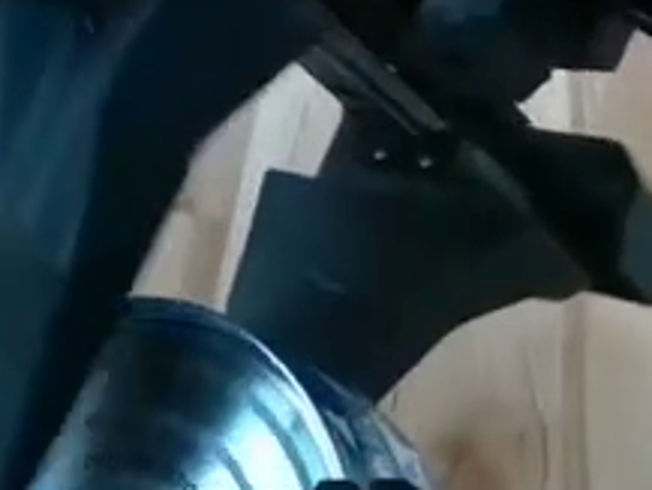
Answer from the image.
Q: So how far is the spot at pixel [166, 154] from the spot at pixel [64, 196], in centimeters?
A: 1.3 cm.
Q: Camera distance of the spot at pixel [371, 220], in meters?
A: 0.169 m.
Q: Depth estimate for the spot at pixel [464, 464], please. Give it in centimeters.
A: 21.9 cm.
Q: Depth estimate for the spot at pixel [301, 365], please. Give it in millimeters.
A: 124 mm.
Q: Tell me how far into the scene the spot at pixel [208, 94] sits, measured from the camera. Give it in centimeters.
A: 11.5 cm.
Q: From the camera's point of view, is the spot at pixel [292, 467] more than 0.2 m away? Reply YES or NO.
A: NO.
